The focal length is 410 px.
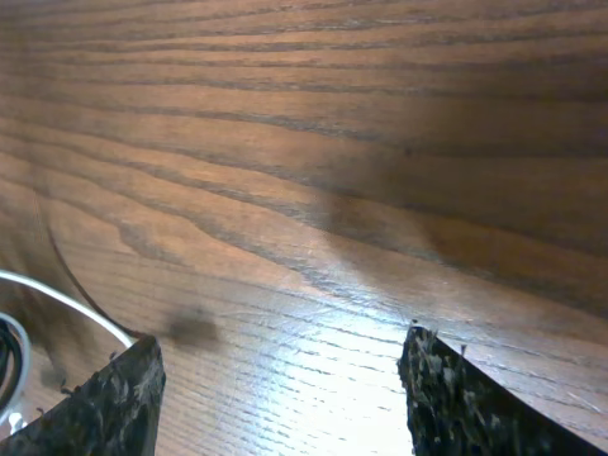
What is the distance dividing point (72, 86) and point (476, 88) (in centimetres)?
17.8

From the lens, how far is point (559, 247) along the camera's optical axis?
0.116 metres

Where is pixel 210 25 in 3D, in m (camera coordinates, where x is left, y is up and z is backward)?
(0.036, 0.079, -0.156)

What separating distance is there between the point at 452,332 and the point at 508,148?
5.6 cm

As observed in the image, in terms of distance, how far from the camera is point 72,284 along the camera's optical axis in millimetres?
197

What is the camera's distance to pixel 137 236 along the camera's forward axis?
17.7 cm

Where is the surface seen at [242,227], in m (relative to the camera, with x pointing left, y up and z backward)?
(0.024, 0.000, -0.155)

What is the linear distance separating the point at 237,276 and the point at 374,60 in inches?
3.55

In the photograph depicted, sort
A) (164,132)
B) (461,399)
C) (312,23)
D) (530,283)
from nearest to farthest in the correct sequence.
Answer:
(461,399)
(530,283)
(312,23)
(164,132)

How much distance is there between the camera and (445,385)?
88 mm

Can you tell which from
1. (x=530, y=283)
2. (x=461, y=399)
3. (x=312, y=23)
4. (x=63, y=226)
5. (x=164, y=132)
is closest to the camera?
(x=461, y=399)

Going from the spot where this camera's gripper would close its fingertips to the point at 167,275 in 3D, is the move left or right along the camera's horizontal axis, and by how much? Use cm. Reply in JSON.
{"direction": "left", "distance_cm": 5.1}

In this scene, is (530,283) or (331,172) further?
(331,172)

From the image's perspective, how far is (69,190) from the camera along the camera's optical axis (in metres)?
0.194

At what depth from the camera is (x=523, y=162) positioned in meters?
0.118

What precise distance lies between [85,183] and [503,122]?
0.175 metres

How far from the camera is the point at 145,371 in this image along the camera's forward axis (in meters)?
0.083

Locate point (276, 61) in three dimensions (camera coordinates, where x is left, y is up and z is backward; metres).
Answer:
(0.010, 0.060, -0.146)

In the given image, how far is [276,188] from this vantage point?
0.149m

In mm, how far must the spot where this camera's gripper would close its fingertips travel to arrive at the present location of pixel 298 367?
57

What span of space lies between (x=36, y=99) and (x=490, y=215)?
0.714ft

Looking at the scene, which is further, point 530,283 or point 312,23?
point 312,23

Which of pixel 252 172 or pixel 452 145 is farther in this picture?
pixel 252 172

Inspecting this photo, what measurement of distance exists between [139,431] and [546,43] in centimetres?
13.9

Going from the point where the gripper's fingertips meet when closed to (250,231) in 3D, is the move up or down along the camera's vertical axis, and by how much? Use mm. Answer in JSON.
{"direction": "up", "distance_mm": 33}

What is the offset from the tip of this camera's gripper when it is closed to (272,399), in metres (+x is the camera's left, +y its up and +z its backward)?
(0.004, -0.030, -0.059)

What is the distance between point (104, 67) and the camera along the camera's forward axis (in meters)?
0.181
